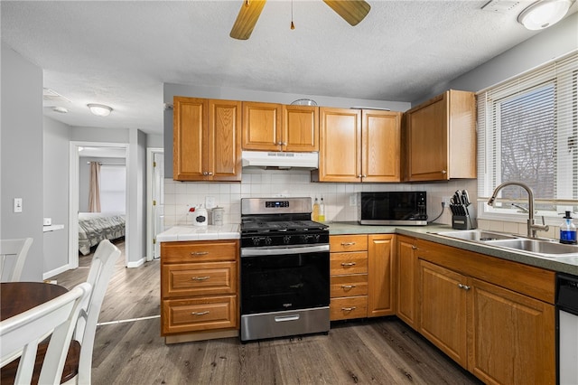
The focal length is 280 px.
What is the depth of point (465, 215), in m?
2.402
